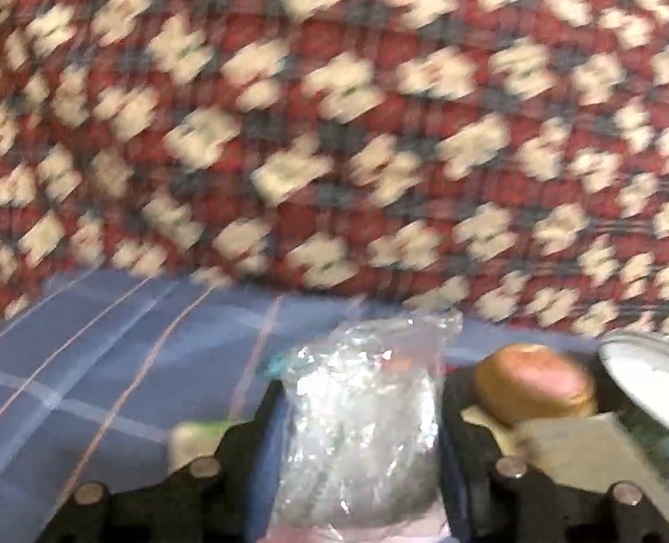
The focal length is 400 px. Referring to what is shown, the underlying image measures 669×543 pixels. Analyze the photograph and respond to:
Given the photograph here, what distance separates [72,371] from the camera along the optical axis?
283 mm

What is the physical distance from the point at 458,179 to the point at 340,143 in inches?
5.57

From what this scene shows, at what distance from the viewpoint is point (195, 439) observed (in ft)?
0.724

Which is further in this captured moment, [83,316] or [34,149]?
[34,149]

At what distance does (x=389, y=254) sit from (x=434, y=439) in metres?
0.387

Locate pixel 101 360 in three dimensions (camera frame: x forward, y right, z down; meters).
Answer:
(0.307, -0.209, 0.076)

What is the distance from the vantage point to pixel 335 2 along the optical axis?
0.360 m

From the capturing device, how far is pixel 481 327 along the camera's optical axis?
495 millimetres

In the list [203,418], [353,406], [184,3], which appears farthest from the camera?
[184,3]

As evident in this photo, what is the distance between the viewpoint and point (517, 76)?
38.5cm

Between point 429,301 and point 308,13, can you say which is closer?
point 308,13

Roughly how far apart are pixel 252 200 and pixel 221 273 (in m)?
0.109

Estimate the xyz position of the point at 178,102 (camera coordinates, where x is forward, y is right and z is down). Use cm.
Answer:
(39.6, -17.7, -19.0)

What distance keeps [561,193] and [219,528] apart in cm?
51.6

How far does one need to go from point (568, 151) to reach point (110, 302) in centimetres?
57.8

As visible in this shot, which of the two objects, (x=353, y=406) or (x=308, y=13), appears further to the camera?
(x=308, y=13)

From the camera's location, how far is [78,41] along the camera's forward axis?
14.10 inches

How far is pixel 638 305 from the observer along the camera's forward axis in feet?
1.712

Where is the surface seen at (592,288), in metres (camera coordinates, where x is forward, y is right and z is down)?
(0.512, 0.386, 0.021)

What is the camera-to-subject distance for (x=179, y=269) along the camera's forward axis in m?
0.505

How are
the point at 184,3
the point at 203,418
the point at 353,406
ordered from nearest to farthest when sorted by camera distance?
the point at 353,406
the point at 203,418
the point at 184,3

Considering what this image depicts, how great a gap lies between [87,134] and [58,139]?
70 mm

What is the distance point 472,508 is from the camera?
6.6cm
